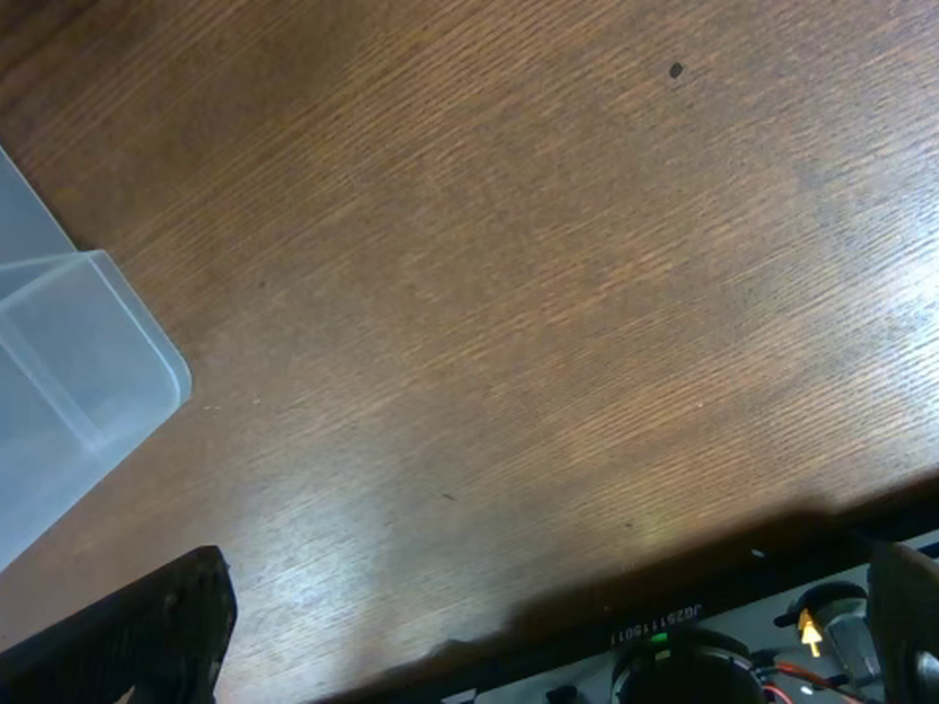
the container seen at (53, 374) horizontal side vs hand: Left
end effector to the container axial: 0.184 m
